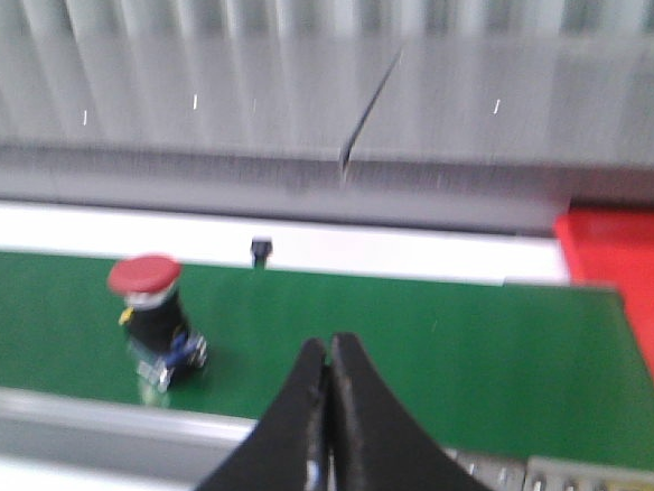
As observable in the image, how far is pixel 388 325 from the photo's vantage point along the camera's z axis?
365 millimetres

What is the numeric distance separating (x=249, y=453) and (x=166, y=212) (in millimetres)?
614

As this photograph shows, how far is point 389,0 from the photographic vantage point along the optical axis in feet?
3.406

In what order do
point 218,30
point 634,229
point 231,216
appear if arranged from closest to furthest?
point 634,229, point 231,216, point 218,30

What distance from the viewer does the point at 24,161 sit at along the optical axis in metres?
0.653

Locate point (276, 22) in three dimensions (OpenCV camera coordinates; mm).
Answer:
(-101, -442, 1089)

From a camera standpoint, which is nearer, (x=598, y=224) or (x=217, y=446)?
(x=217, y=446)

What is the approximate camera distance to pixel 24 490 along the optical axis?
352 millimetres

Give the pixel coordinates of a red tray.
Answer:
(631, 276)

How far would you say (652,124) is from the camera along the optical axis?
1.876 feet

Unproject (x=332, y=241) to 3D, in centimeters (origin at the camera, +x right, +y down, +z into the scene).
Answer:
(0.5, -0.4, 58.6)

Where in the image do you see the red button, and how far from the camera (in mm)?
[149,309], 302 mm

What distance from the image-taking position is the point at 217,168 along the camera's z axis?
585mm

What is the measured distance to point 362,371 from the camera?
0.097 meters

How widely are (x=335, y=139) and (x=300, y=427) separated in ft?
1.701

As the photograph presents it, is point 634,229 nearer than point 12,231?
Yes

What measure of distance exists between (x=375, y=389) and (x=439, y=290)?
309 mm

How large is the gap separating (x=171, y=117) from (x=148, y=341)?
0.425 meters

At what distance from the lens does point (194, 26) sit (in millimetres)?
1138
